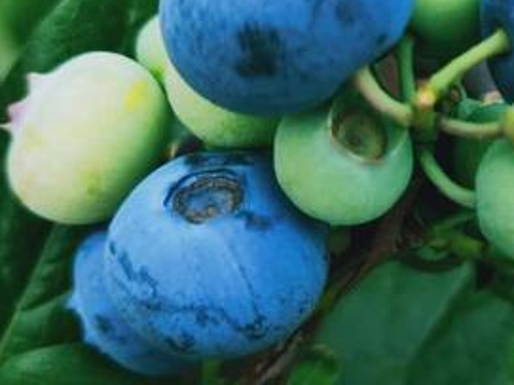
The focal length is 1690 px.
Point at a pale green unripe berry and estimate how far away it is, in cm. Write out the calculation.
Location: (86, 137)
Edges: (31, 209), (139, 65)
Size in pixels = √((139 − 31)² + (209 − 65)²) = 180 px
True size ≈ 1.2 cm
Depth = focal length × true size ÷ size in pixels = 1690 × 1.2 ÷ 180 = 11.3 cm
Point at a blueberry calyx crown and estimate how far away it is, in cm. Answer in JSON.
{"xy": [207, 196], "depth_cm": 10.7}
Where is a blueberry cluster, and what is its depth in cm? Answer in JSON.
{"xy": [378, 97], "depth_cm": 10.2}
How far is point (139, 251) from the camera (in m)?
0.106
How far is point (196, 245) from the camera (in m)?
0.105
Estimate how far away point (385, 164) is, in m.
0.104
